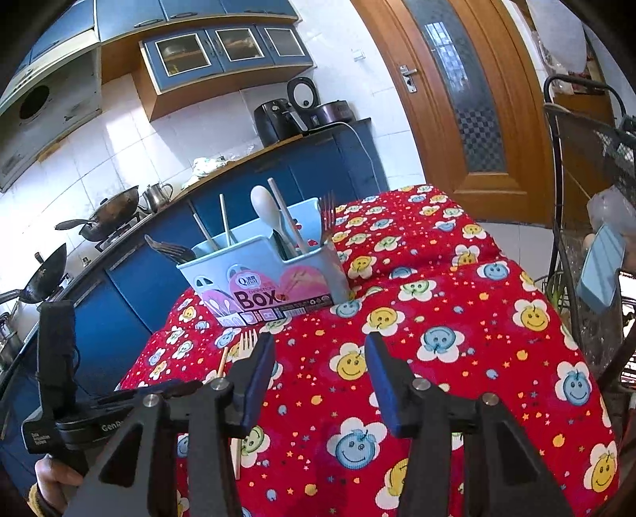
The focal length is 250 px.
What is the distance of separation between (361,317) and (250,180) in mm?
833

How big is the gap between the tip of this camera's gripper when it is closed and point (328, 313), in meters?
0.13

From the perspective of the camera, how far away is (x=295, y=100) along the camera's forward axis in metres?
1.31

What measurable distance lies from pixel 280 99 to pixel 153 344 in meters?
1.36

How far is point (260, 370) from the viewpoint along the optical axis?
3.56 inches

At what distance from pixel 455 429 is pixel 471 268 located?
0.20 meters

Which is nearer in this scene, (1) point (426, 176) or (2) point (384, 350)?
(2) point (384, 350)

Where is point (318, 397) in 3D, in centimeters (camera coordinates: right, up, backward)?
(0.0, -9.6, -17.6)

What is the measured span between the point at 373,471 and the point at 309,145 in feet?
3.99

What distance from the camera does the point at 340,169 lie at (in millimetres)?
1238

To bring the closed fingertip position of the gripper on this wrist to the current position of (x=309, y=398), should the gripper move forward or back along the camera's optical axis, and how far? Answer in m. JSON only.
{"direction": "forward", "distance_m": 0.049}

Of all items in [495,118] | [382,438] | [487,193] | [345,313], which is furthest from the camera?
[487,193]

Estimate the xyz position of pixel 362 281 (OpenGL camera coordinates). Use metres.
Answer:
(0.056, -0.007, -0.310)

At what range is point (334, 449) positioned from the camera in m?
0.13

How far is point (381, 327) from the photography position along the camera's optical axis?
213mm

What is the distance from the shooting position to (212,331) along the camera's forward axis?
32.1cm

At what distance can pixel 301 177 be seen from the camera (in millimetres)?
1061

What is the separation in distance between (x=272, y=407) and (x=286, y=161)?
1.02 m

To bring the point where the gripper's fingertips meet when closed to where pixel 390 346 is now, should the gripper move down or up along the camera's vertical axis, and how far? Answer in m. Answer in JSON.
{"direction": "down", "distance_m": 0.022}

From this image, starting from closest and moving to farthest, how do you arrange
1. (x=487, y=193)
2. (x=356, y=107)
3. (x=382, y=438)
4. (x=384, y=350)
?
(x=384, y=350) → (x=382, y=438) → (x=487, y=193) → (x=356, y=107)

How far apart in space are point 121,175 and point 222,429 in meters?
1.39

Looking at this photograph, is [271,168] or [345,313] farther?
[271,168]

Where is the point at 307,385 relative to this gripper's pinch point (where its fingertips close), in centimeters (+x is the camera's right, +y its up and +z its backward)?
(-1.0, -5.5, -6.1)

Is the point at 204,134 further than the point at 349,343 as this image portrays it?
Yes

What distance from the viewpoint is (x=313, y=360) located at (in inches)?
8.25

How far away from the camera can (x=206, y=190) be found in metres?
0.77

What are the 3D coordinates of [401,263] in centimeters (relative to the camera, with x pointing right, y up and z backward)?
(10.3, 1.5, -29.2)
